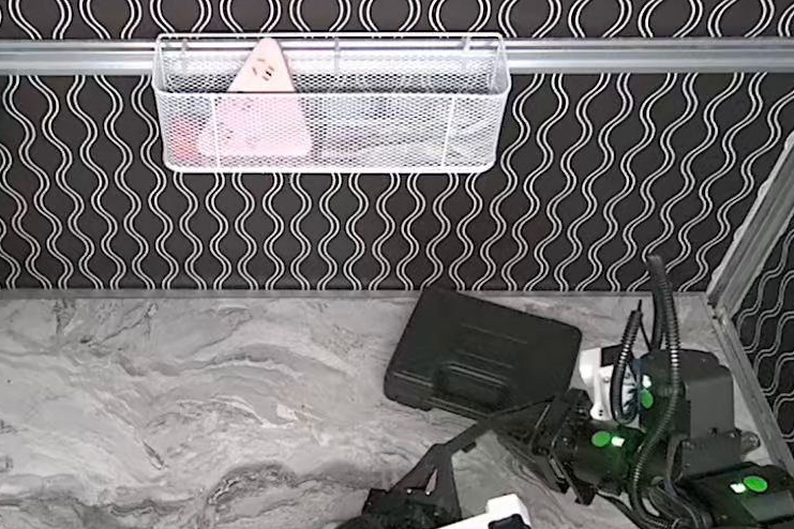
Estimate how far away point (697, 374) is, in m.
0.595
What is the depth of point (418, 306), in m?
1.148
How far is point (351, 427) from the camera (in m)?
1.082
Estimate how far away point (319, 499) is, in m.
1.011
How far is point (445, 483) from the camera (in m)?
0.756
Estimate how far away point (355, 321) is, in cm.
120.2
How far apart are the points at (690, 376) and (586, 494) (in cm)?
18.1
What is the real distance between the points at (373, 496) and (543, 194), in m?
0.603
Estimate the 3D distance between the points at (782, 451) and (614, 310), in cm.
30.3
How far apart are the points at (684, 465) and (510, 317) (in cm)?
56.3
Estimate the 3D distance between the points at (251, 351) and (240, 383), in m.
0.059
